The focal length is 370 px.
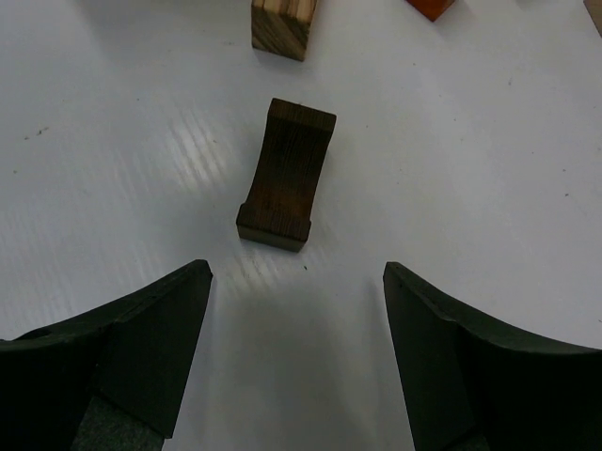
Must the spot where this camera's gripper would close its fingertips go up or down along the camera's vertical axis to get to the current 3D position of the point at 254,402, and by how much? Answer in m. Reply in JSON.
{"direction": "down", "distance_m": 0.058}

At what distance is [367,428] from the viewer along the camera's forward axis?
0.162m

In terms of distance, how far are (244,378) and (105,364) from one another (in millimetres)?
93

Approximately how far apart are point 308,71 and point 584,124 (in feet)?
0.545

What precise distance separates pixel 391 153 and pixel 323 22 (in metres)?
0.086

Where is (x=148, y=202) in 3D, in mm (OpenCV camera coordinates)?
(-75, -10, 172)

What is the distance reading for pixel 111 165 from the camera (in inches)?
6.81

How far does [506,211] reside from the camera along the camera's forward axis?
0.196 meters

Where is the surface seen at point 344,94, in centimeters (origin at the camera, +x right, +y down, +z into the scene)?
(1.9, -6.9, 19.9)

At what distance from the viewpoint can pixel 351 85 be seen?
20.1 centimetres

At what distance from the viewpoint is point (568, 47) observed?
0.228 metres

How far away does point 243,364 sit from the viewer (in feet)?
0.528

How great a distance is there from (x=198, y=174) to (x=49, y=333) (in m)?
0.111

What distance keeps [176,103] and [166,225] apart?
0.205 feet

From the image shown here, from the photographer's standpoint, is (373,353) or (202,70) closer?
(373,353)

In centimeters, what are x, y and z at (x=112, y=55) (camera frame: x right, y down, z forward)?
(-10.0, -8.5, 18.6)

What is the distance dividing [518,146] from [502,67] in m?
0.051

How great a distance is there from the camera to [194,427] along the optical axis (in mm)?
153

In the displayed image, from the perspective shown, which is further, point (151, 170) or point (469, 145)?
point (469, 145)

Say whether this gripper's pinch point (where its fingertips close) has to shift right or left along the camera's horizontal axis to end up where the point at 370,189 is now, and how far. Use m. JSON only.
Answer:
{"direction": "right", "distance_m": 0.037}

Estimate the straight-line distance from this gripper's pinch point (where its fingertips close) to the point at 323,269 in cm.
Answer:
2.9

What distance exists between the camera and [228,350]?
0.530 feet

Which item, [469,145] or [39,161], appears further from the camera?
[469,145]

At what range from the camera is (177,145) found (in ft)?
0.590

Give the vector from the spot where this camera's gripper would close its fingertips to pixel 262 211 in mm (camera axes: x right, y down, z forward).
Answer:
(-13, -24, 2)
